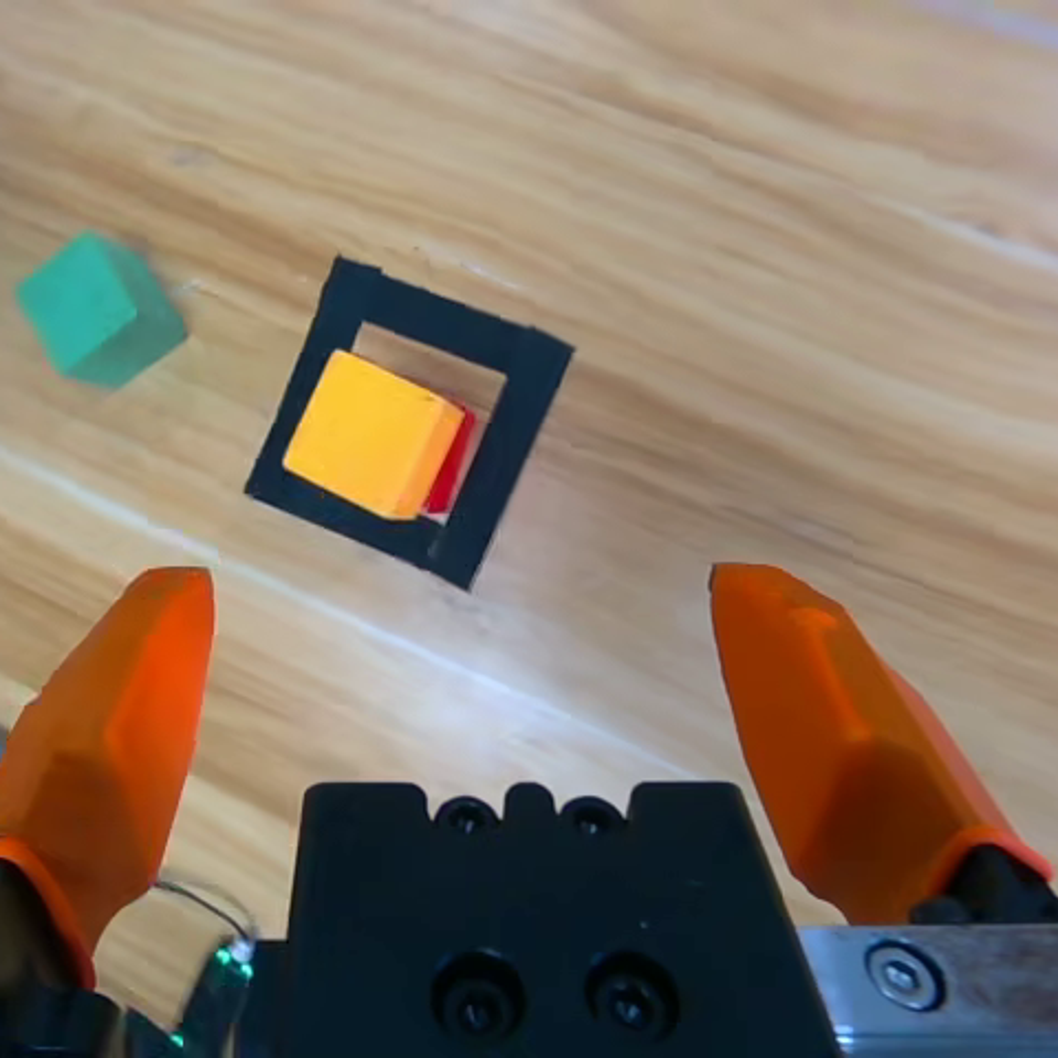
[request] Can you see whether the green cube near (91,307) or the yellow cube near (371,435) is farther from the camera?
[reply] the green cube
